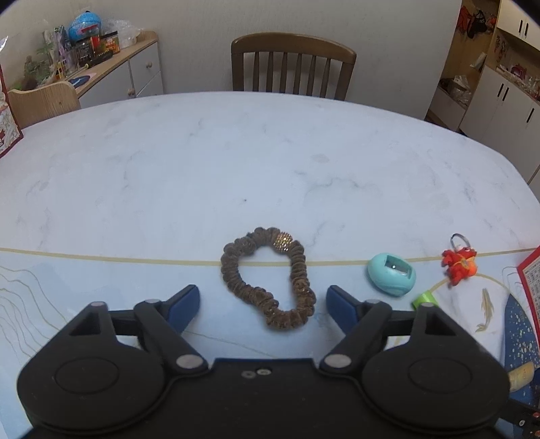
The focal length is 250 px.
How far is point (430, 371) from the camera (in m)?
0.048
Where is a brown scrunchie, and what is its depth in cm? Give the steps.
Pixel: (272, 236)
Edges: (229, 289), (306, 270)
Apparent span = √((306 − 229)² + (289 − 270)²) = 79 px
Real span ≈ 5.5 cm
Distance = focal length × real span / apparent span = 250 × 5.5 / 79 = 17.4 cm
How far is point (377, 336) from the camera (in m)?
0.074
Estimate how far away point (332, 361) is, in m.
0.060
